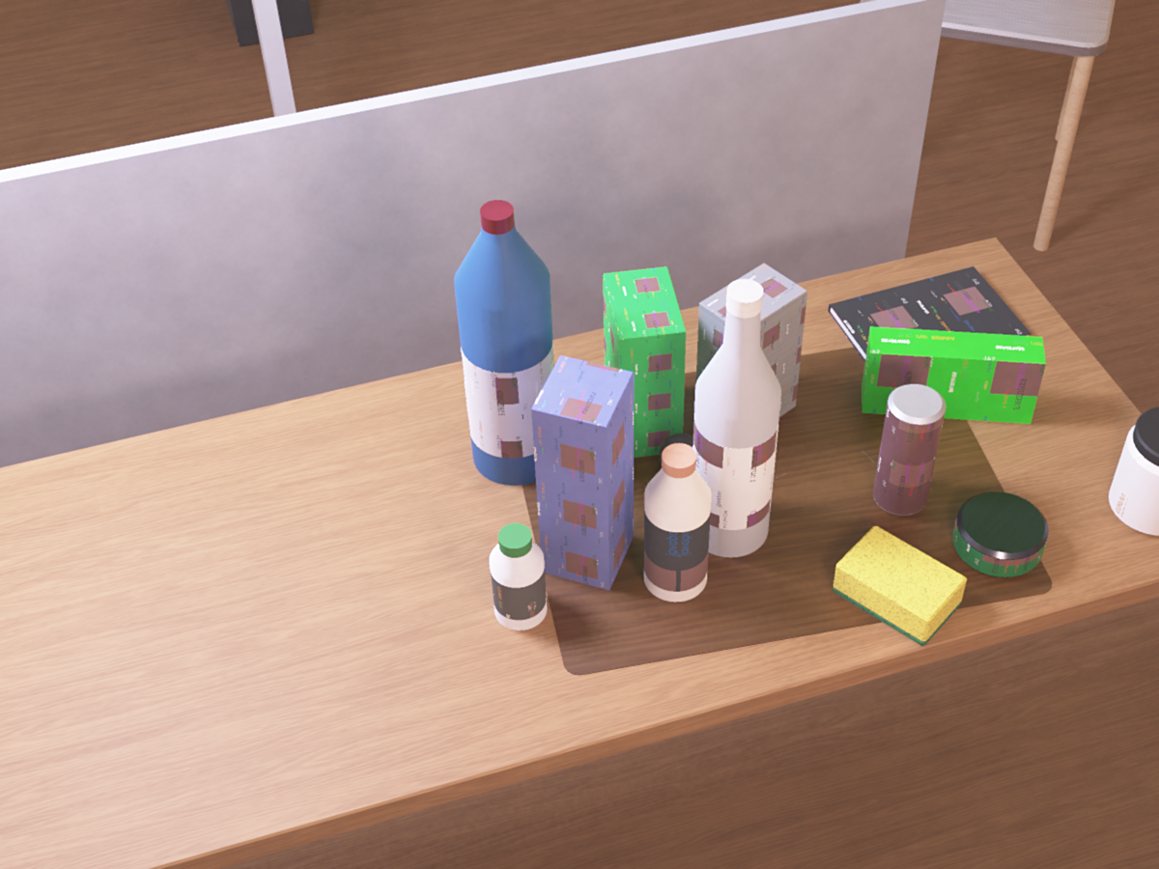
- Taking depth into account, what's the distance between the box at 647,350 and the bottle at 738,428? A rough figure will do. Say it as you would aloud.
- Sixteen centimetres.
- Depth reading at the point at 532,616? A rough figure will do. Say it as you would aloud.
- One hundred forty-two centimetres.
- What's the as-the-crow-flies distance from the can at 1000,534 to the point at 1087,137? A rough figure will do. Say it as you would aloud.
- Two hundred nine centimetres.
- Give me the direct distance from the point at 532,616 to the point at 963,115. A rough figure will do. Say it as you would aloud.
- Two hundred twenty-nine centimetres.
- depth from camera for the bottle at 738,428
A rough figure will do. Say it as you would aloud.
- One hundred thirty-five centimetres.
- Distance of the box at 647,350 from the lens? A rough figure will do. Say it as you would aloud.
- One hundred forty-seven centimetres.
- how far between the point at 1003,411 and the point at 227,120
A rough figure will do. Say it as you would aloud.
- Two hundred twenty-eight centimetres.
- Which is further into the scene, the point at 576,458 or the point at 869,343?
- The point at 869,343.
